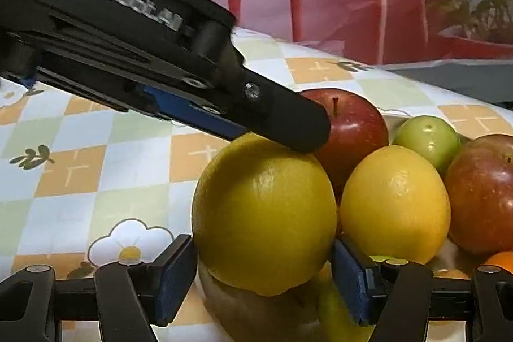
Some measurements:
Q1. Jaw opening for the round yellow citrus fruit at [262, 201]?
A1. 4.7 cm.

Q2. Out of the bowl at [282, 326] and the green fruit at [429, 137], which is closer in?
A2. The bowl.

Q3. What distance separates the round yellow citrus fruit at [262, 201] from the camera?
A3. 12.5 cm.

